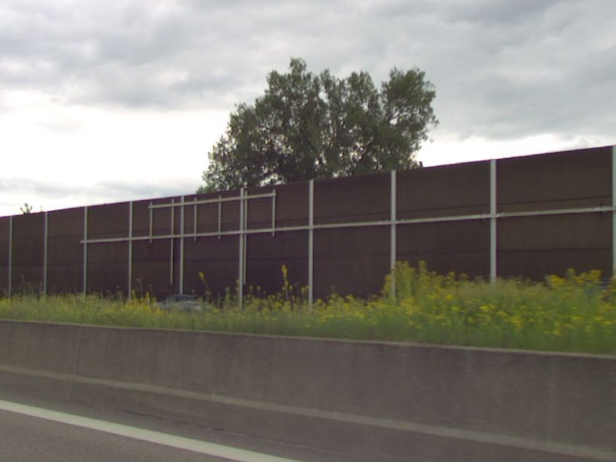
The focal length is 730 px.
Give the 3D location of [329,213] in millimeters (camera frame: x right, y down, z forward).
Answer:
(1091, -860, 38108)

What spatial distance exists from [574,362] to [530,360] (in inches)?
11.4

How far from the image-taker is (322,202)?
38.3 m

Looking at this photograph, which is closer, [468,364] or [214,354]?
[468,364]

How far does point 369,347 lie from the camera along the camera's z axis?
6.13 m

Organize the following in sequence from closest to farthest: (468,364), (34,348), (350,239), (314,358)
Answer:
1. (468,364)
2. (314,358)
3. (34,348)
4. (350,239)

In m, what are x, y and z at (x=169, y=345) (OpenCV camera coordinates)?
(-1.47, 1.17, 7.51)

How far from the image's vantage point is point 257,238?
40944 mm

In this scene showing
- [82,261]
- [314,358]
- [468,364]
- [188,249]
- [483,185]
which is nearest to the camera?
[468,364]

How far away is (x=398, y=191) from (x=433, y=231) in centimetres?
267

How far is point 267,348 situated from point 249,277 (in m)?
34.6

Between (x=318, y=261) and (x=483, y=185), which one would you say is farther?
(x=318, y=261)

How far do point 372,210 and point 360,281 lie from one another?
3492 millimetres

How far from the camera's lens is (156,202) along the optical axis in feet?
151

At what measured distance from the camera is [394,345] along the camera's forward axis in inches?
234

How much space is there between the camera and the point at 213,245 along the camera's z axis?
4297cm

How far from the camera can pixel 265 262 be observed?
4050 centimetres

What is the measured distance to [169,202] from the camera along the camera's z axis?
45626 mm

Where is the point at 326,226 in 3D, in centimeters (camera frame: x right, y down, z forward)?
(91, -19, 3816)

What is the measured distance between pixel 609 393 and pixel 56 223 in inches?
2054

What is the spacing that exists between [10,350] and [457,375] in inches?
249

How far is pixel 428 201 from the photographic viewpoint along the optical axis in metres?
34.7

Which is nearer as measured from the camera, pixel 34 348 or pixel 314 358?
pixel 314 358
